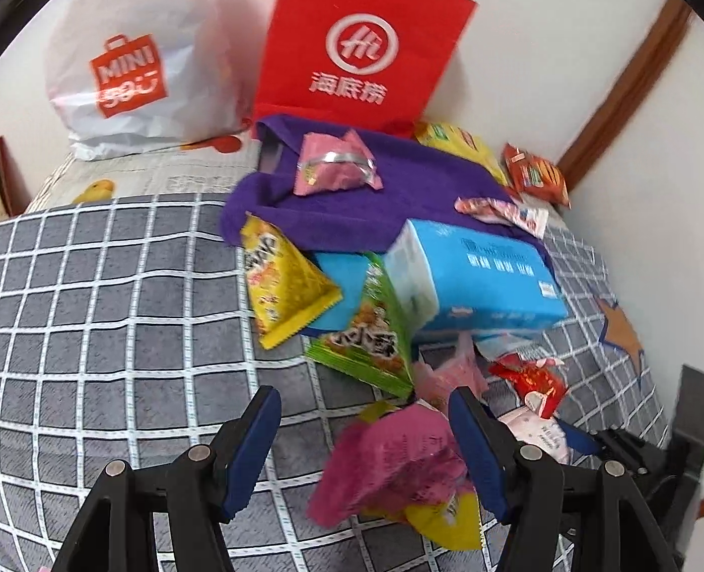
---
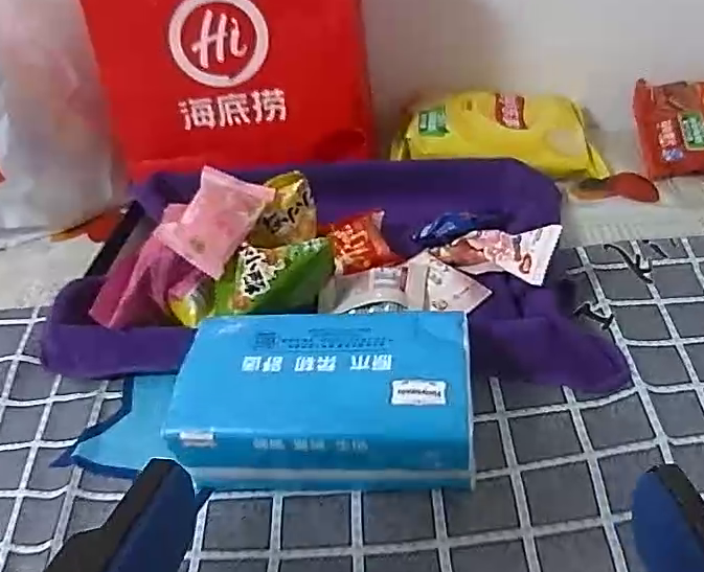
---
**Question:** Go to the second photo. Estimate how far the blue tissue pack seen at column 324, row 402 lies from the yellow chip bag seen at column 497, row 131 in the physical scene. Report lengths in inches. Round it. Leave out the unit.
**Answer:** 13

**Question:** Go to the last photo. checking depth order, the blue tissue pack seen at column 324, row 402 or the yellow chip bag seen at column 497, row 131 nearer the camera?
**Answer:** blue tissue pack

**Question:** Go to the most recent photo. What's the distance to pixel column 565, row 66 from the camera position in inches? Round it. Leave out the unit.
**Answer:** 23

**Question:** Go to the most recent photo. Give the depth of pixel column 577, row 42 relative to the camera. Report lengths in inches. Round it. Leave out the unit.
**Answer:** 23

